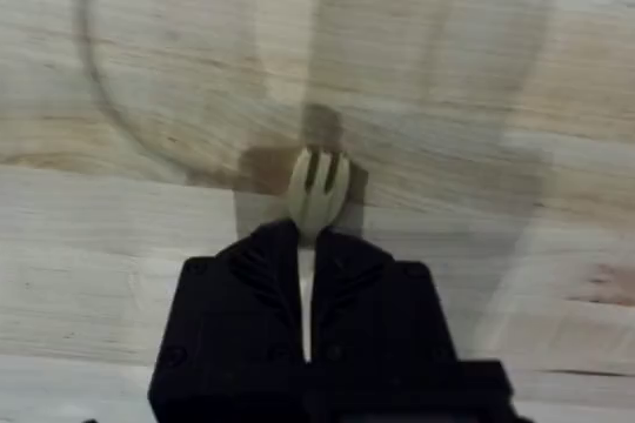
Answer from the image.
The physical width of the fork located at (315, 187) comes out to 2.8 cm.
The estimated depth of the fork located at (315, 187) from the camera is 19.9 cm.
